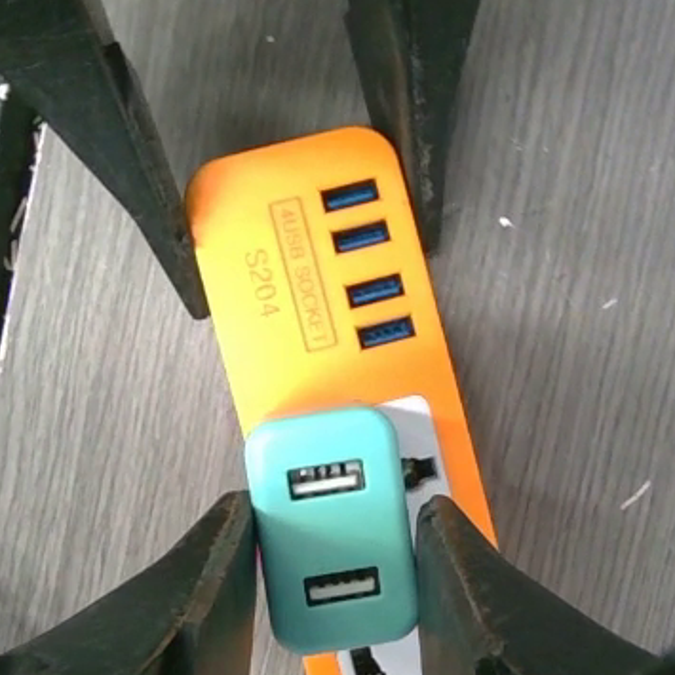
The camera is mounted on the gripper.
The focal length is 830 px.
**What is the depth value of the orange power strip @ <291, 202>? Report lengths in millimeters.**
Roughly 177 millimeters.

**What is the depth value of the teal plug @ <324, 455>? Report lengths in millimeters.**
Roughly 132 millimeters.

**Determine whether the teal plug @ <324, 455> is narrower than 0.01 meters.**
No

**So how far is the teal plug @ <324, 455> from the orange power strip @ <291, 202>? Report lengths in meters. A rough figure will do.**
They're about 0.07 meters apart.

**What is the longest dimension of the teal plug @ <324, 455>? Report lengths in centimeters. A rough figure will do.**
Looks like 4 centimeters.

